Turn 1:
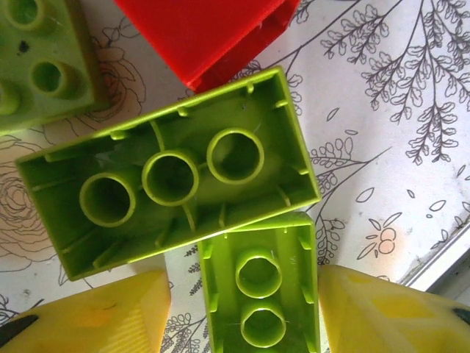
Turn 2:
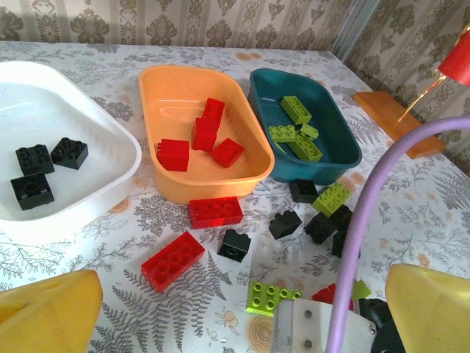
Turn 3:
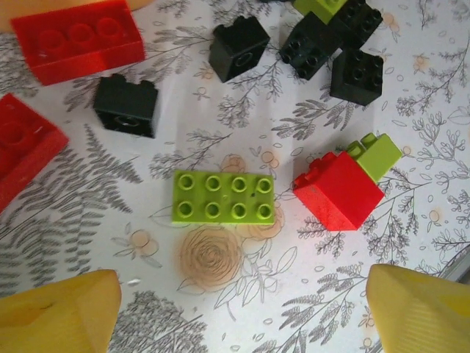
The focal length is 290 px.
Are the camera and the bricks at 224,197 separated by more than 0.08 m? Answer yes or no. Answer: yes
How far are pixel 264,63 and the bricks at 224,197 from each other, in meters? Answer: 0.108 m
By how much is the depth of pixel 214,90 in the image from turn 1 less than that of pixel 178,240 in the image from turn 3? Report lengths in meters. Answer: 0.113 m
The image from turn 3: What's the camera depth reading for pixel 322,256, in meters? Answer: 0.192 m
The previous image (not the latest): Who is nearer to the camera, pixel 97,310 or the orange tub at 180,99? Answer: pixel 97,310
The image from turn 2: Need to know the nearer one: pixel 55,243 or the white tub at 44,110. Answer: pixel 55,243
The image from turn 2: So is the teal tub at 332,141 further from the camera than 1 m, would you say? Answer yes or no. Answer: no
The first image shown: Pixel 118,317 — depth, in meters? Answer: 0.064 m
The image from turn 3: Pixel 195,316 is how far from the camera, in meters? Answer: 0.167 m
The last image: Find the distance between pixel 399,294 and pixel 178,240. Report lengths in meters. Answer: 0.127 m
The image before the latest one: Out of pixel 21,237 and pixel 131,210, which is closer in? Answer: pixel 21,237
